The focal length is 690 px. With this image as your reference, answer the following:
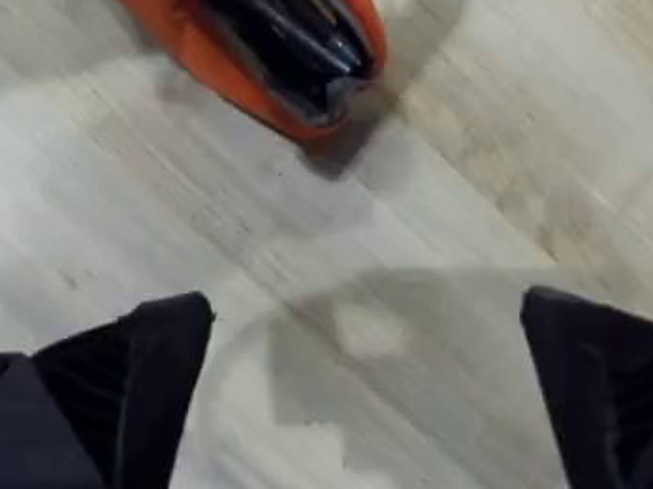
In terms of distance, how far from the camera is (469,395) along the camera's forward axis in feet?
1.388

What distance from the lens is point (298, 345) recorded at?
426 millimetres

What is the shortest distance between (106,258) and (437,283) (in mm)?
204

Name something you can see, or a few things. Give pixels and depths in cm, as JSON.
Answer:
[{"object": "bag", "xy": [270, 17], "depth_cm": 38.7}]

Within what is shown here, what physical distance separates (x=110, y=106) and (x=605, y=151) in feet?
1.009

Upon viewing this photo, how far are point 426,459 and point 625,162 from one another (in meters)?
0.224

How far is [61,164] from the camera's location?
432 millimetres

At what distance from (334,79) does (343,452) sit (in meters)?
0.225

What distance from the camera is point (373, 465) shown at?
0.424 metres

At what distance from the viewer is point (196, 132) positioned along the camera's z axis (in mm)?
430

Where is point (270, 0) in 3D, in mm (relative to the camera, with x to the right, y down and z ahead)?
(-31, -134, 385)

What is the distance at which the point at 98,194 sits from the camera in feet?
1.414

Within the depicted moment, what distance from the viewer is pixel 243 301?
16.84 inches

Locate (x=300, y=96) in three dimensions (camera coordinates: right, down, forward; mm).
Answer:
(-15, -84, 394)

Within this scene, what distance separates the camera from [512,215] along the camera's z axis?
0.424 metres
